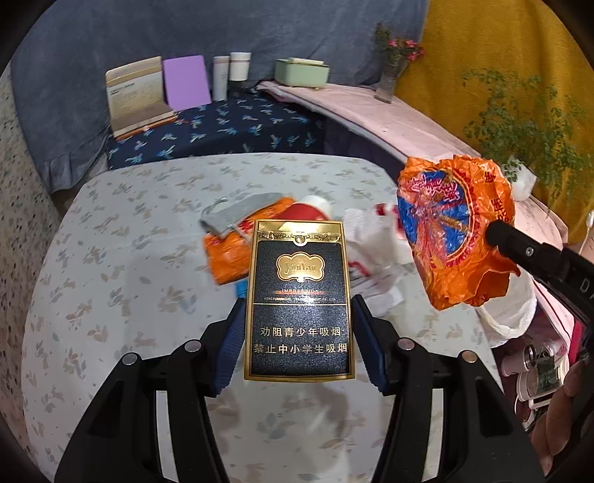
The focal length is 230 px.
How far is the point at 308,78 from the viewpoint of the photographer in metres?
0.739

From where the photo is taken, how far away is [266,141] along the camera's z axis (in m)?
0.657

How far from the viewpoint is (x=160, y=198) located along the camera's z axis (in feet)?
1.039

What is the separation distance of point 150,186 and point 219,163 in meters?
0.138

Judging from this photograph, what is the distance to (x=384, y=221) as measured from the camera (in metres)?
0.242

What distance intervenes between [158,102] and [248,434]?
916 millimetres

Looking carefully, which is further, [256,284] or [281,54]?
[281,54]

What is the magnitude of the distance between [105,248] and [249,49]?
0.895 metres

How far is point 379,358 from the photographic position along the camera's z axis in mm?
68

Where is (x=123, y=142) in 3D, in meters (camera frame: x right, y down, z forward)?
(-0.508, -0.287, 0.474)

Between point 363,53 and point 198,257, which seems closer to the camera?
point 198,257

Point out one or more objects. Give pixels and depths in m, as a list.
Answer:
- floral-cloth table [123, 282]: 0.215 m
- grey scrap [237, 211]: 0.265 m

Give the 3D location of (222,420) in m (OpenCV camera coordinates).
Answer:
(-0.068, 0.161, 0.151)

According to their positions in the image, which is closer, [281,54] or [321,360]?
[321,360]

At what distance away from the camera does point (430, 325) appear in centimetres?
24.1

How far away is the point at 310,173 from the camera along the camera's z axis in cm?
40.7

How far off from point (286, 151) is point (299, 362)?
0.756m

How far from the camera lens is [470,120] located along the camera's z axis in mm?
747
